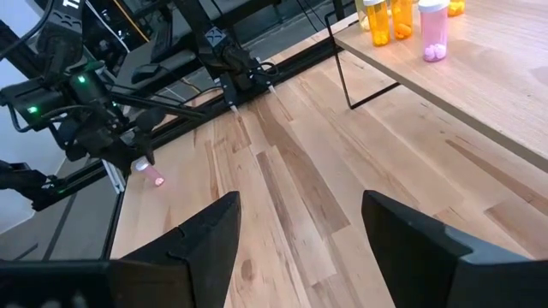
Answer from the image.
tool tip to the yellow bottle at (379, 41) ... 31.9 centimeters
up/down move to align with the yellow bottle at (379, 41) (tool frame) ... up by 6.6 centimeters
